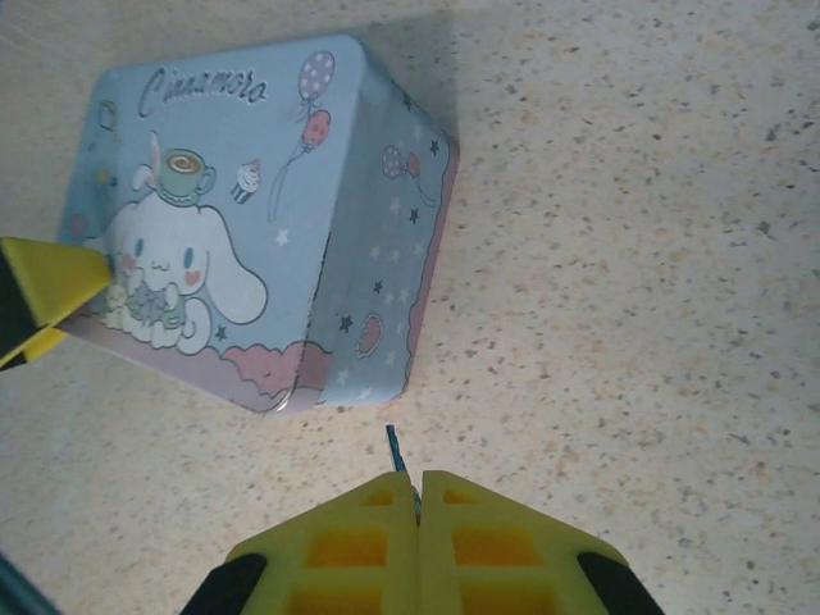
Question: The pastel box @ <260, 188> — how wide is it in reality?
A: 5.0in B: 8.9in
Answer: A

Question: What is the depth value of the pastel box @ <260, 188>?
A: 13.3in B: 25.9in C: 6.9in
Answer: C

